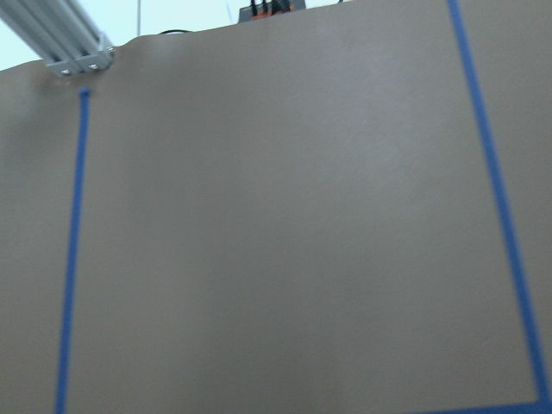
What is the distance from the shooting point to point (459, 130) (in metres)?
0.36

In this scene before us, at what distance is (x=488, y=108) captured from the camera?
36.0 centimetres

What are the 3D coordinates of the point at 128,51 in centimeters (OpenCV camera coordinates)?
(-16.6, -17.4, 44.8)

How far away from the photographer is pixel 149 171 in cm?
40.1

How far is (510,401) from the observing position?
0.29 meters

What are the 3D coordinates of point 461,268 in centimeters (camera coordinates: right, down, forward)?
(15.2, 5.2, 32.7)

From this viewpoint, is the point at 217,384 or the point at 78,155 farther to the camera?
the point at 78,155

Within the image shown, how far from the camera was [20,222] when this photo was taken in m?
0.41

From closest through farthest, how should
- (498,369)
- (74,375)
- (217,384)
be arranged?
(498,369) → (217,384) → (74,375)

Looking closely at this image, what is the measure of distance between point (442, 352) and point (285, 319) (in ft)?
0.42

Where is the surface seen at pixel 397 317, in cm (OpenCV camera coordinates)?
(9.9, 9.2, 32.4)

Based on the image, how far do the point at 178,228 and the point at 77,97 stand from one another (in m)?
0.20

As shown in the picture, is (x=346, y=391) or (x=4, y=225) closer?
(x=346, y=391)

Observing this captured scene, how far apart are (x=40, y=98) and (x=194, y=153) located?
0.20m

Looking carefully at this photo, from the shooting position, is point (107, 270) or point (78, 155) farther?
point (78, 155)

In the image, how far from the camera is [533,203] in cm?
33.1

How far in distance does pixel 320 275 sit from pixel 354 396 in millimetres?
98

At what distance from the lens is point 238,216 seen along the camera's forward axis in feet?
1.22

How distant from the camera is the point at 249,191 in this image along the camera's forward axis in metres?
0.38

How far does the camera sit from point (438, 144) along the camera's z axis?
35.8cm

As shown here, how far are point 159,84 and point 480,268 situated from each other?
360 mm

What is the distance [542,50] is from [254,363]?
384 millimetres

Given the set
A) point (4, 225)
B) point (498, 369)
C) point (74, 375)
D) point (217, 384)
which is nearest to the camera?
point (498, 369)
